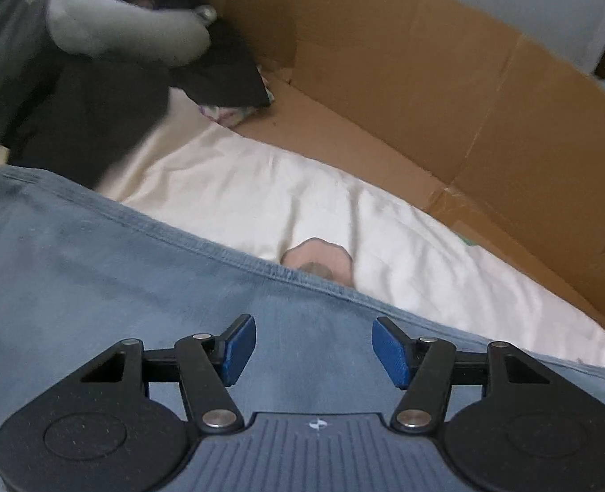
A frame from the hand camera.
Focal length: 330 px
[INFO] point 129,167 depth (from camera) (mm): 343
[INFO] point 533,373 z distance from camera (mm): 67
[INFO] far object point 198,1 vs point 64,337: point 198,1
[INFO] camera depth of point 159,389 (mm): 222
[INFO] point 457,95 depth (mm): 330
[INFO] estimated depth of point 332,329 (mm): 246
